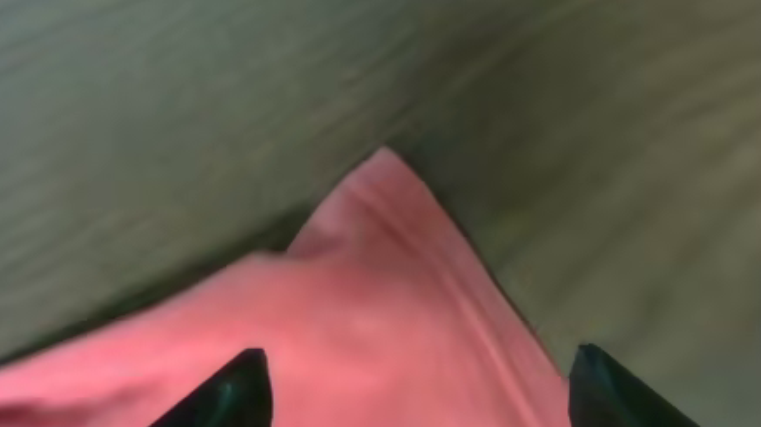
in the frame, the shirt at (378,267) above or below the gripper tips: Above.
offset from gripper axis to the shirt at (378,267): Left: 1.2 centimetres, down: 2.6 centimetres.
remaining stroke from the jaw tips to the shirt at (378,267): 7.9 centimetres.
